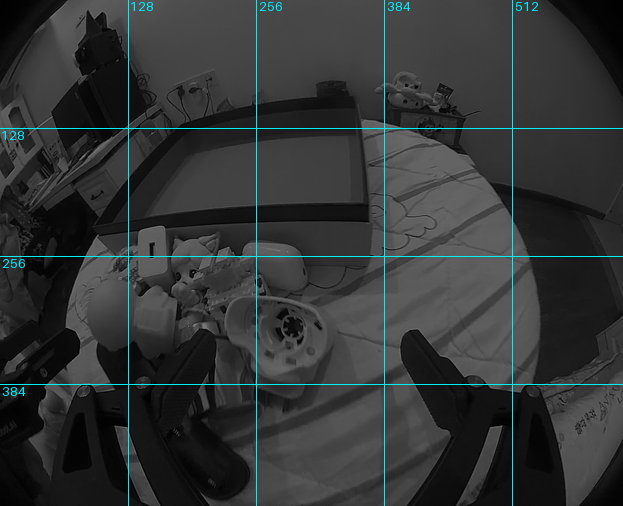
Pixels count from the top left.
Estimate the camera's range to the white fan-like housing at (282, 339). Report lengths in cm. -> 13.3
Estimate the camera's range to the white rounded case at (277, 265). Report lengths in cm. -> 15.2
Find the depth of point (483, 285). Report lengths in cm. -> 15.0
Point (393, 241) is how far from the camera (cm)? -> 18.8
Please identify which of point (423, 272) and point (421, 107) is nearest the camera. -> point (423, 272)
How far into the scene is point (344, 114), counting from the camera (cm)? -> 27.9
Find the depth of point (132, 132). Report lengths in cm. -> 77.7
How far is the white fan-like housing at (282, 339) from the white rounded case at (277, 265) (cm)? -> 4.7
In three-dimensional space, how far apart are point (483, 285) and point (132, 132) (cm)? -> 132.2
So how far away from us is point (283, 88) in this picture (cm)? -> 89.2
